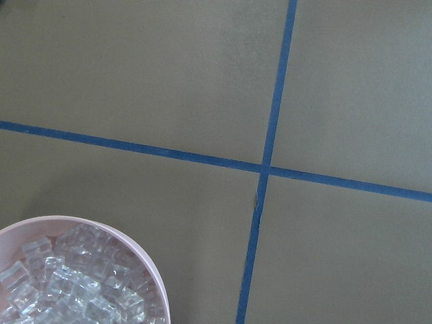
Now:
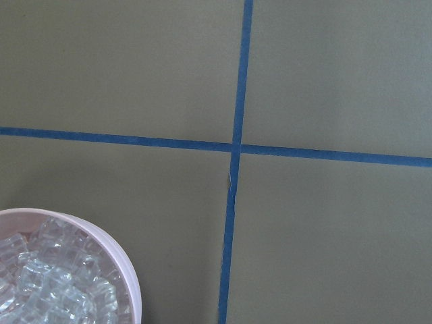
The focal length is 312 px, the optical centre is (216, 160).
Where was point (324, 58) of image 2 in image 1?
[355, 91]
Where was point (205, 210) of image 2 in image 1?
[230, 228]
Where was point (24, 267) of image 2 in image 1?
[54, 273]
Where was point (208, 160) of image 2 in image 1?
[237, 178]
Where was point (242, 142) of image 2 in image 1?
[271, 165]
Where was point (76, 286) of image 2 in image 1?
[103, 295]
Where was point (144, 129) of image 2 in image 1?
[176, 143]
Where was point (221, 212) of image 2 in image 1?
[245, 230]
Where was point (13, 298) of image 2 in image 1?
[35, 303]
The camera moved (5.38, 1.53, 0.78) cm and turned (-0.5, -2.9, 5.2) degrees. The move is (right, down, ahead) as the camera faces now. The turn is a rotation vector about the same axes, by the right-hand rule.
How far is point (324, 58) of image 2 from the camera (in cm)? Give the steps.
Same point in image 1: (355, 91)
Lens distortion: small
With the camera's turn undone = (355, 91) rotated by (0.5, 2.9, -5.2) degrees = (367, 73)
Parallax in x = 367 − 324 = 43 px
Pixels from centre = 367 − 216 = 151 px
Depth = (focal length × move right − pixels from centre × move ahead) ÷ parallax = (312 × 5.38 − 151 × 0.78) ÷ 43 = (1678.56 − 117.78) ÷ 43 = 1560.78 ÷ 43 = 36.3 cm
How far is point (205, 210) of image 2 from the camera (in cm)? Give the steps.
Same point in image 1: (230, 228)
Lens distortion: small
With the camera's turn undone = (230, 228) rotated by (0.5, 2.9, -5.2) degrees = (252, 223)
Parallax in x = 252 − 205 = 47 px
Pixels from centre = 252 − 216 = 36 px
Depth = (focal length × move right − pixels from centre × move ahead) ÷ parallax = (312 × 5.38 − 36 × 0.78) ÷ 47 = (1678.56 − 28.08) ÷ 47 = 1650.48 ÷ 47 = 35.1 cm
